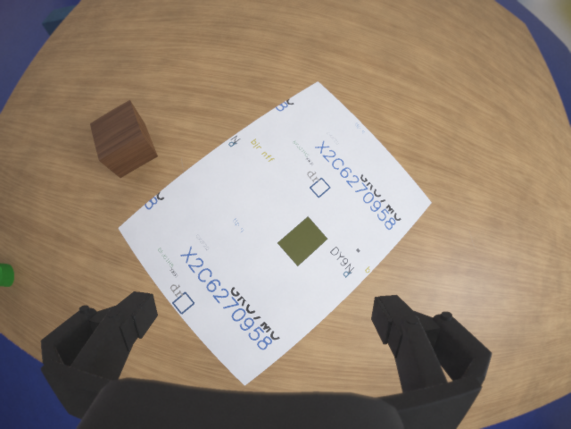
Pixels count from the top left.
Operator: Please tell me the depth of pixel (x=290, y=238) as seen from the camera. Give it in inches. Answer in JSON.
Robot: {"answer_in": 10.7}
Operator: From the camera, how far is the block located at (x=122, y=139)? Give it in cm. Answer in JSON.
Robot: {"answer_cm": 22.2}
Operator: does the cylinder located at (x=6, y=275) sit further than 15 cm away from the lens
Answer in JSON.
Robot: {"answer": true}
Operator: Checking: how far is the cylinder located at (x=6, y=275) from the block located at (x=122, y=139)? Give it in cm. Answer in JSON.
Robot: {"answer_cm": 24.2}
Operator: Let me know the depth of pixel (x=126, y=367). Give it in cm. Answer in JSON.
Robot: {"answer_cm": 22.0}
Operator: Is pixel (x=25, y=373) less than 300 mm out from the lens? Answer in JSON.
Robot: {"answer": false}
